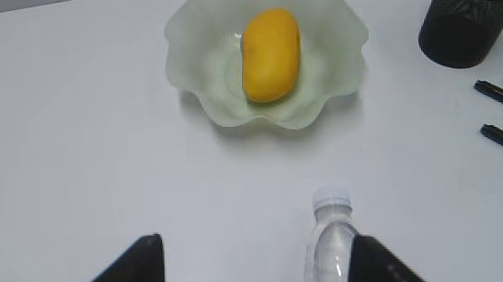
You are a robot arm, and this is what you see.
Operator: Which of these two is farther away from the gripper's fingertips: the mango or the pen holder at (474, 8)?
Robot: pen holder
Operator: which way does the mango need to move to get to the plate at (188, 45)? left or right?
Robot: left
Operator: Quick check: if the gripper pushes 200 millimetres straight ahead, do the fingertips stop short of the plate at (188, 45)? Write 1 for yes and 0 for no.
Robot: 1
